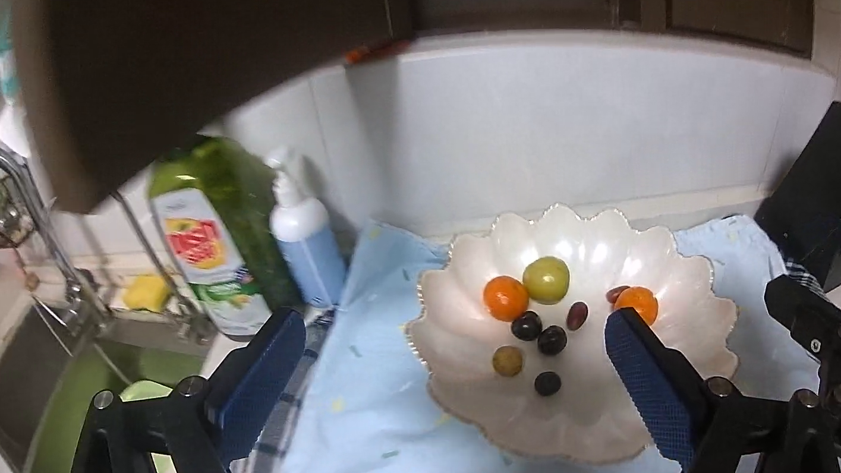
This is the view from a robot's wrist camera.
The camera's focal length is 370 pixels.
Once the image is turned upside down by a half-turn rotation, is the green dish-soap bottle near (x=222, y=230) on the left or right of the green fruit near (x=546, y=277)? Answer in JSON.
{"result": "right"}
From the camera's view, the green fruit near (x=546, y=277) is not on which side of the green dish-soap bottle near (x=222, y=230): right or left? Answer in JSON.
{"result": "left"}
